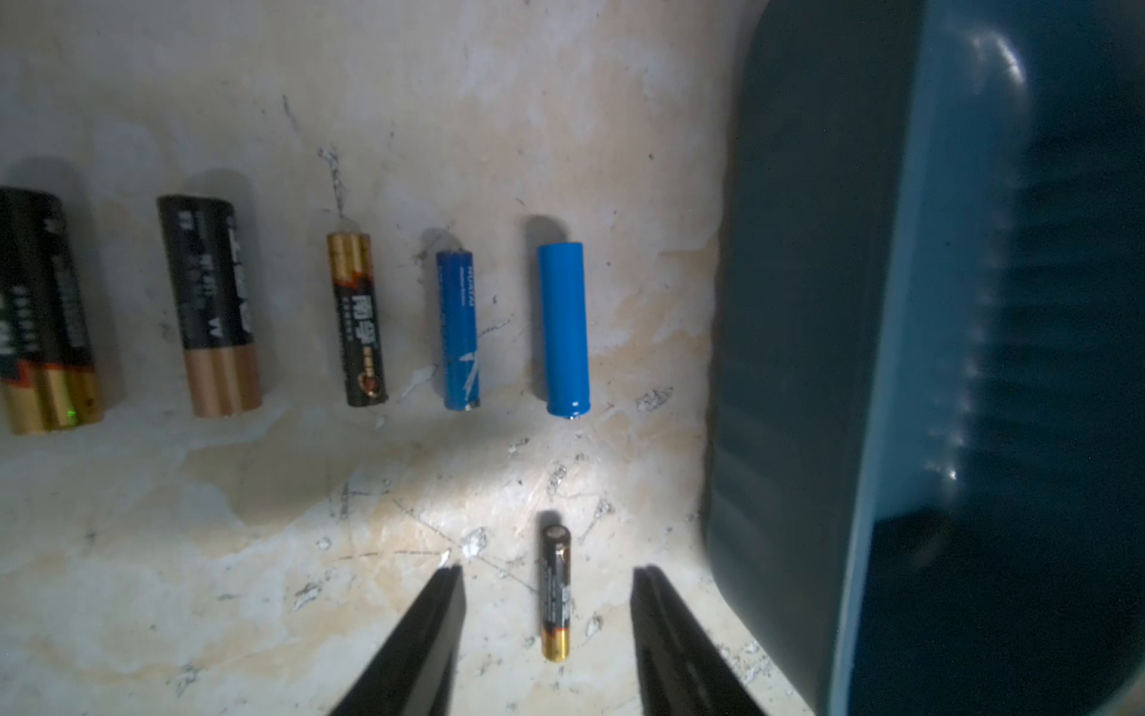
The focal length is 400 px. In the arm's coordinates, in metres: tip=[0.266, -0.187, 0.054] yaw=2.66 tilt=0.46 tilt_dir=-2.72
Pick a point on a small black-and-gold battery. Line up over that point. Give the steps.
Small black-and-gold battery: pixel (553, 595)
Spot straight below the gripper: (522, 504)
Gap right in the picture ≈ 0.009 m
Gap up in the picture ≈ -0.027 m
Picture right, in the arm's axes = (cos(yaw), sin(yaw)) = (cos(2.66), sin(2.66)) = (-0.886, 0.463)
Picture up, in the arm's axes = (-sin(yaw), cos(yaw)) = (-0.463, -0.886)
Move = gap right × picture right + gap up × picture up = 0.009 × (-0.886, 0.463) + (-0.027) × (-0.463, -0.886) = (0.005, 0.028) m
Goal = tip + move = (0.266, -0.187) + (0.005, 0.028) = (0.271, -0.159) m
Length of the move = √(0.005² + 0.028²) = 0.028 m
Lined up to begin with (within 0.02 m)? 0.028 ≥ 0.02, so no
